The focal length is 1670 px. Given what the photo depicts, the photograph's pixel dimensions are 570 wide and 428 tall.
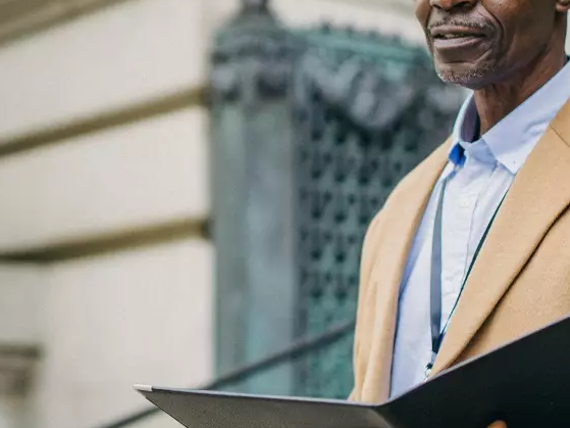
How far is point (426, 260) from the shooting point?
8.44ft

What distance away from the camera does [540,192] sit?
7.77ft

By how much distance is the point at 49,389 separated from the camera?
32.7 feet

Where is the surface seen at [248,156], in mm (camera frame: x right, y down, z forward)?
(-200, -311, 9110)

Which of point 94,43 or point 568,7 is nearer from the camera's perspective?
point 568,7

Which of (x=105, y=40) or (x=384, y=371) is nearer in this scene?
(x=384, y=371)

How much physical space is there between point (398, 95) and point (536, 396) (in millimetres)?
7506

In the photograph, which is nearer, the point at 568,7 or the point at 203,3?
the point at 568,7

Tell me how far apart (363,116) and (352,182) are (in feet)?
1.28

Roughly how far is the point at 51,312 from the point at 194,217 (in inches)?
51.6

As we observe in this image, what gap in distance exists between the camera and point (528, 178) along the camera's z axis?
2396mm

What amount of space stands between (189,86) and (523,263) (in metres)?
7.26

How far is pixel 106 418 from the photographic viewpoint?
9734mm

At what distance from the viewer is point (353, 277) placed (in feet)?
30.9

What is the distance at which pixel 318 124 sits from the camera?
932 centimetres

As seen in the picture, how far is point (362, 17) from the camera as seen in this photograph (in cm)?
1016

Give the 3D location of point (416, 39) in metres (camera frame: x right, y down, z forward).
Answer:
(0.81, -1.07, 10.37)

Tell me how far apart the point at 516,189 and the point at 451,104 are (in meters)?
7.21

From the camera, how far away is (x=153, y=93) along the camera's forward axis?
9717 millimetres

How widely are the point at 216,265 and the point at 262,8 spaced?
1440mm

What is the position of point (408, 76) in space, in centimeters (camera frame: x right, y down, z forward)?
(70, -78, 957)
